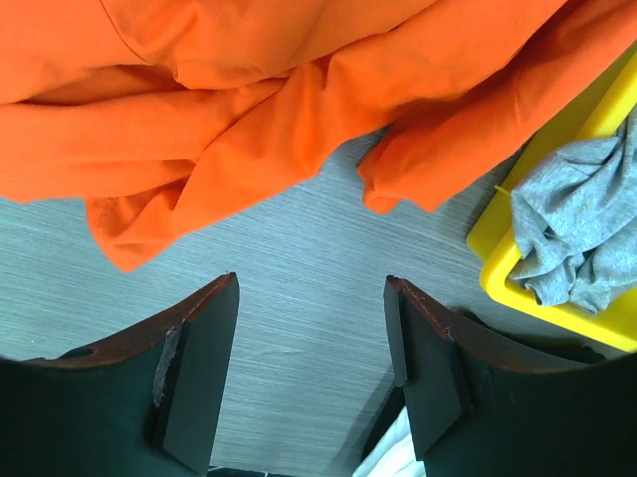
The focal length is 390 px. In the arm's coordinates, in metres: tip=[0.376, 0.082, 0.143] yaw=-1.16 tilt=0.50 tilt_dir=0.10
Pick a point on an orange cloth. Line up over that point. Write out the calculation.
Orange cloth: at (173, 113)
Going straight down, the gripper lands at: (285, 192)
Offset right in the picture ≈ -0.059 m
Offset up in the picture ≈ 0.055 m
Picture right, in the arm's axes = (cos(yaw), sin(yaw)) = (cos(-1.16), sin(-1.16)) = (0.399, -0.917)
Picture up, in the arm's axes = (-sin(yaw), cos(yaw)) = (0.917, 0.399)
Move = offset right × picture right + offset up × picture up = -0.059 × (0.399, -0.917) + 0.055 × (0.917, 0.399) = (0.027, 0.076) m
New position = tip + move = (0.376, 0.082) + (0.027, 0.076) = (0.403, 0.158) m
Distance to move = √(0.027² + 0.076²) = 0.081 m
Lined up before the move (within 0.02 m)? 0.081 ≥ 0.02, so no
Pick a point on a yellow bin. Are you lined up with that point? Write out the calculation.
Yellow bin: at (595, 113)
Going straight down, the gripper lands at: (285, 192)
Offset right in the picture ≈ 0.172 m
Offset up in the picture ≈ 0.055 m
Picture right, in the arm's axes = (cos(yaw), sin(yaw)) = (cos(-1.16), sin(-1.16)) = (0.399, -0.917)
Picture up, in the arm's axes = (-sin(yaw), cos(yaw)) = (0.917, 0.399)
Move = offset right × picture right + offset up × picture up = 0.172 × (0.399, -0.917) + 0.055 × (0.917, 0.399) = (0.119, -0.136) m
New position = tip + move = (0.376, 0.082) + (0.119, -0.136) = (0.495, -0.054) m
Distance to move = √(0.119² + (-0.136)²) = 0.181 m
Lined up (within 0.02 m)? 0.181 ≥ 0.02, so no
